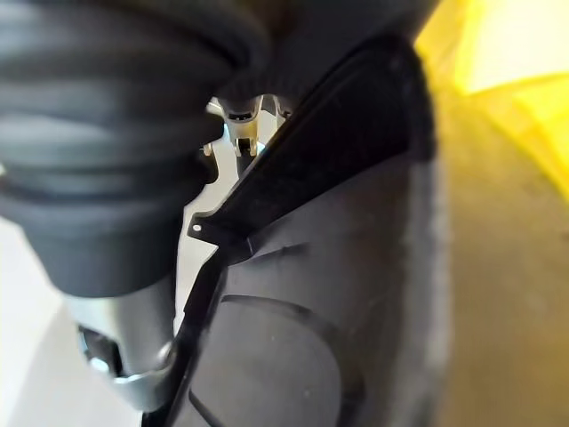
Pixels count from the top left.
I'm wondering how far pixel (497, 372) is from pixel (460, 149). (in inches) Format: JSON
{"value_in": 2.7}

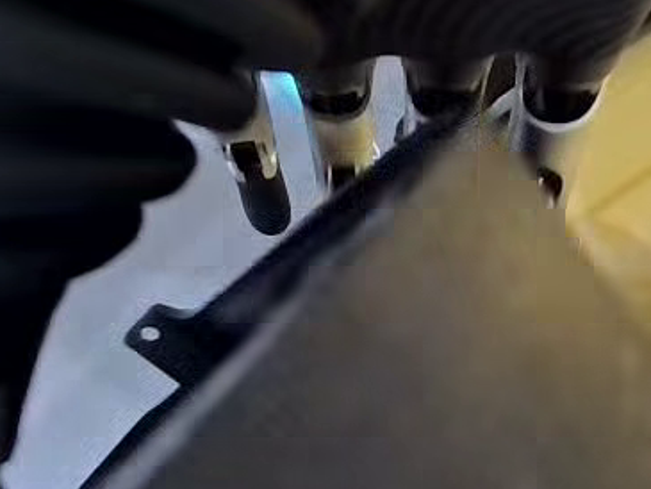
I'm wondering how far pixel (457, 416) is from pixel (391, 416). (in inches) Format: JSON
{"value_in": 0.5}

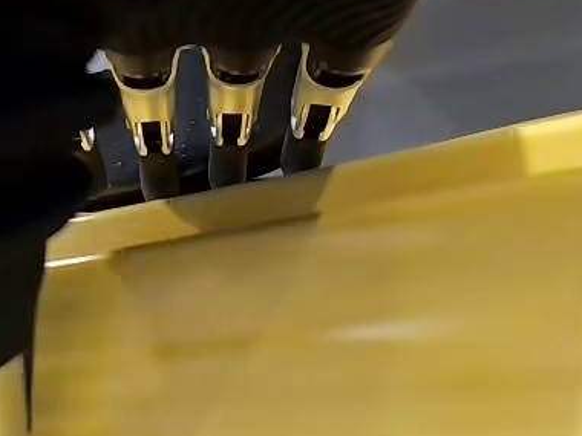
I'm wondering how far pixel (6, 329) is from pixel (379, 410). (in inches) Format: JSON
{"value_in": 2.2}

